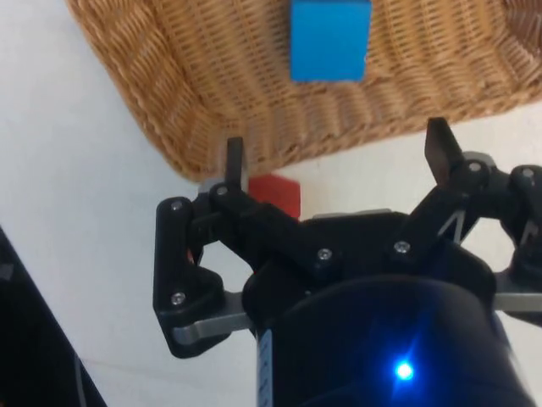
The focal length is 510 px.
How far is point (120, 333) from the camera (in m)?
0.631
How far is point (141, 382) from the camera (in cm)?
69.2
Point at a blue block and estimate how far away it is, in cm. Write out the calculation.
Location: (330, 29)
Edge pixels: (291, 40), (367, 40)
Size in the image = 367 - 291 = 76 px
Real size: about 4.7 cm
Depth = focal length * real size / size in the image = 510 * 4.7 / 76 = 31.5 cm
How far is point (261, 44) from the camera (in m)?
0.387
